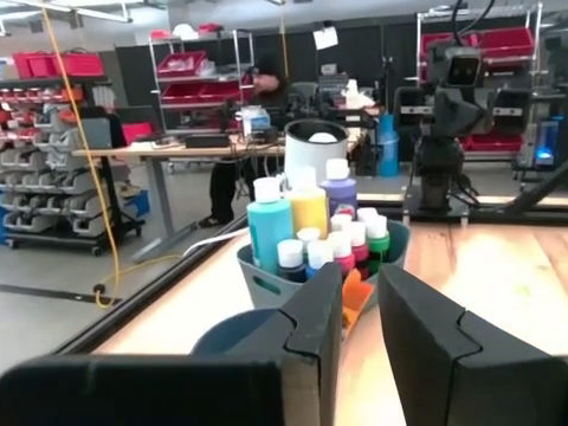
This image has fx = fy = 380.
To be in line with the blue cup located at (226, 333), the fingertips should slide 74 mm to the left.
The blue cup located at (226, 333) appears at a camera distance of 244 mm.
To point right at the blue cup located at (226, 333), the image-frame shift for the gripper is down.
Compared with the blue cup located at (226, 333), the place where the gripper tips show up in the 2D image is higher.
